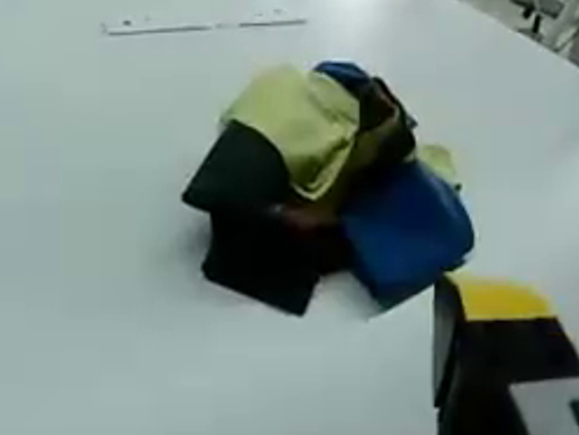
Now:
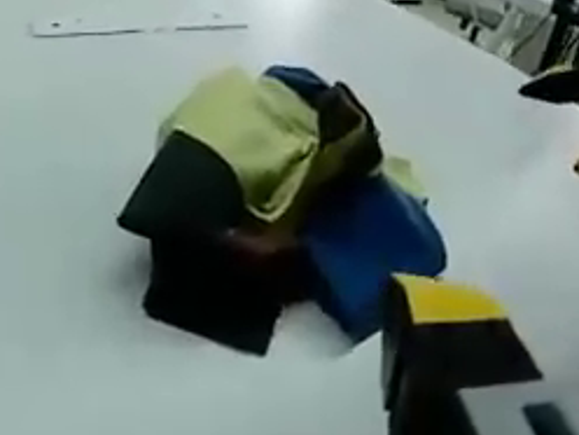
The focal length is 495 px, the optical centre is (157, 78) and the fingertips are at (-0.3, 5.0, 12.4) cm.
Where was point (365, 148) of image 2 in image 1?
[399, 137]
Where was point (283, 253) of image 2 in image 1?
[322, 227]
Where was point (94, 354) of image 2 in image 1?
[156, 311]
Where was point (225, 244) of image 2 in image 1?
[274, 218]
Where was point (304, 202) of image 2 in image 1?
[344, 184]
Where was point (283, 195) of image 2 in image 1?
[325, 177]
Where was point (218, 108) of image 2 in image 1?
[270, 100]
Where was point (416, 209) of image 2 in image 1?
[449, 193]
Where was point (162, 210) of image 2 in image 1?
[220, 189]
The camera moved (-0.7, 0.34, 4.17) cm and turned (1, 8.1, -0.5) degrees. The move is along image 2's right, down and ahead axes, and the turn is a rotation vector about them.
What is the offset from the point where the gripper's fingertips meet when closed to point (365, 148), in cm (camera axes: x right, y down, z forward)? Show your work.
Same point in image 1: (399, 137)
Lens distortion: too large to triangulate
Estimated depth ≈ 26.4 cm
Right of the camera ≈ 11.9 cm
Down from the camera ≈ 4.0 cm
From the fingertips = (right, down, depth) - fingertips = (11.9, 4.0, 26.4) - (-0.3, 5.0, 12.4) = (12.2, -1.0, 14.0) cm
If I closed now, would that point be between the fingertips? no
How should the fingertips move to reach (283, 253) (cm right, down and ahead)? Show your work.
Same point in image 1: (322, 227)
Lens distortion: too large to triangulate
Estimated depth ≈ 23.6 cm
Right of the camera ≈ 6.4 cm
Down from the camera ≈ 8.9 cm
From the fingertips = (right, down, depth) - fingertips = (6.4, 8.9, 23.6) - (-0.3, 5.0, 12.4) = (6.7, 3.9, 11.2) cm
If I closed now, would that point be between the fingertips? no
